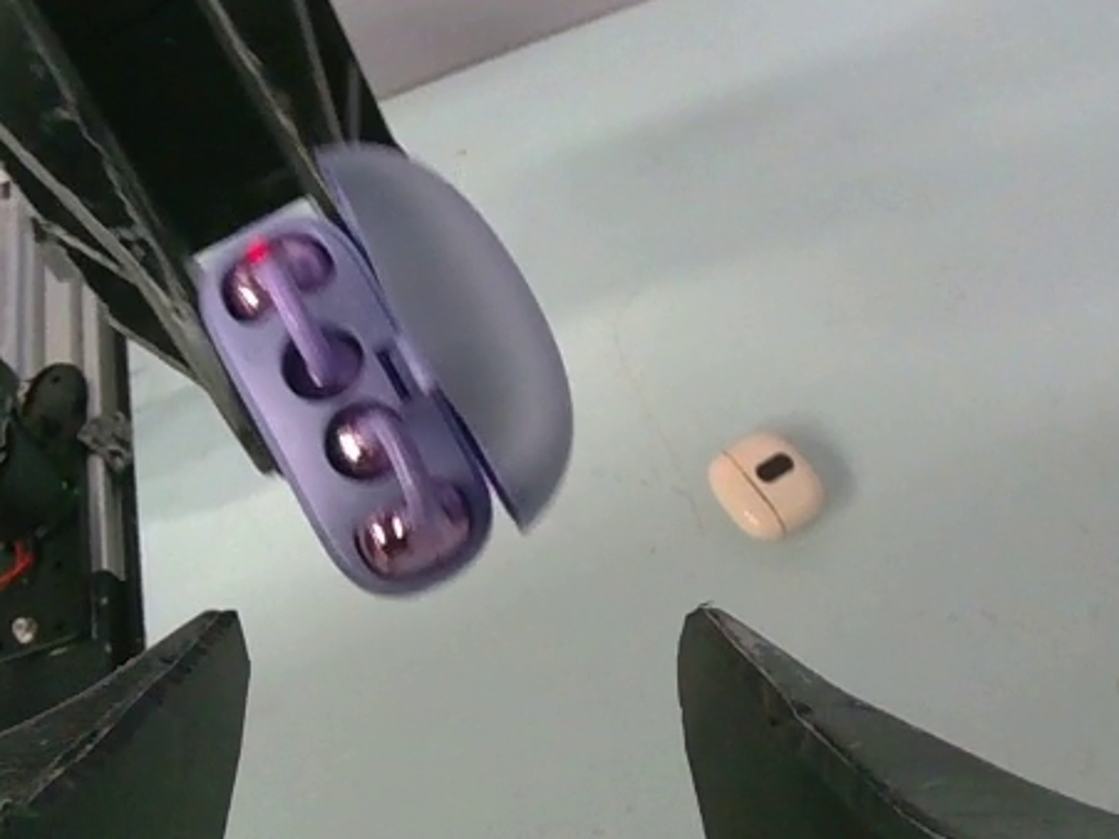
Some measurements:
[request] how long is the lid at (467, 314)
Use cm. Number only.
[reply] 5.2
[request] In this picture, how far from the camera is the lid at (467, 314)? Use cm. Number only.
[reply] 14.5
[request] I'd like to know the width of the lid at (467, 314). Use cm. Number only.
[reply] 1.8
